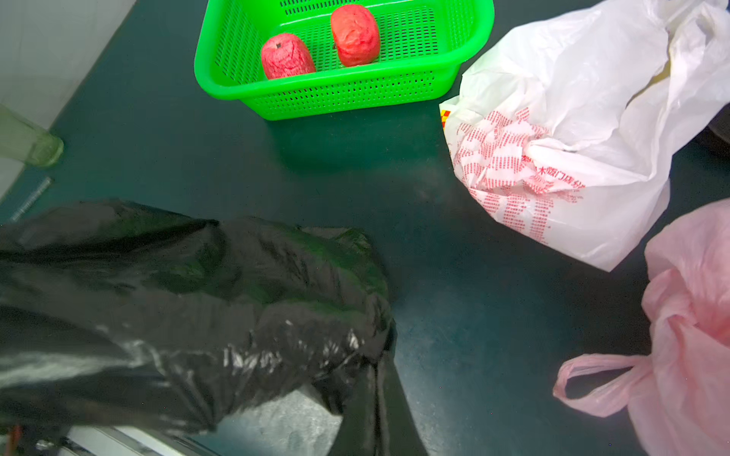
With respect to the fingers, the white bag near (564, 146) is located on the right.
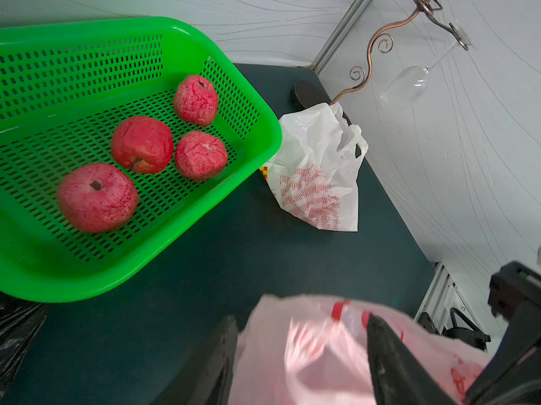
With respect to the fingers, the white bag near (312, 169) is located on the right.
